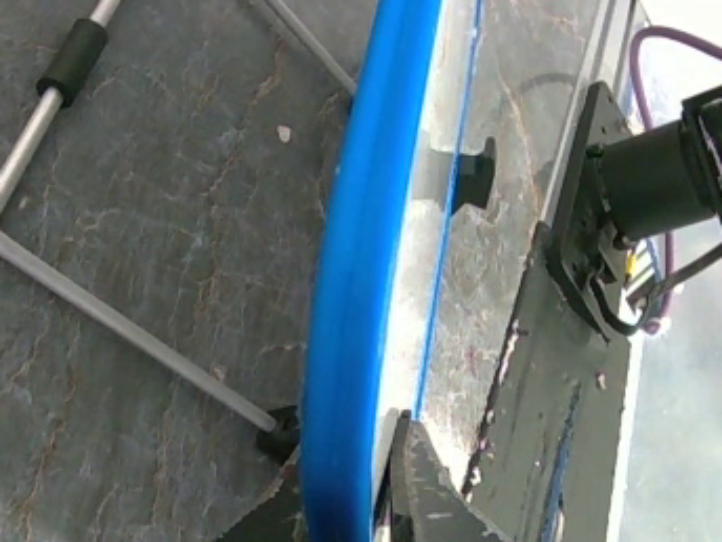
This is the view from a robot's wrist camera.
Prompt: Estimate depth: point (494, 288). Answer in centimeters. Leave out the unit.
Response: 39.6

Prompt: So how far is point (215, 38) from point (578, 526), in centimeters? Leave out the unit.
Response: 27.8

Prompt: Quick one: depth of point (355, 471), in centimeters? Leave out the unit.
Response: 8.1

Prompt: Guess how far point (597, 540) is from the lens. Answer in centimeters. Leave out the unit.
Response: 40.5

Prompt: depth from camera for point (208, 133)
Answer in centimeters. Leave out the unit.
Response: 27.0

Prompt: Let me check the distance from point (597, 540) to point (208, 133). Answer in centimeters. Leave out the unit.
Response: 28.2

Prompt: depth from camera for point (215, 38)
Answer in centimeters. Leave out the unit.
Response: 28.6

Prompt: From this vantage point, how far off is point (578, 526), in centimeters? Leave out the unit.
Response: 39.4

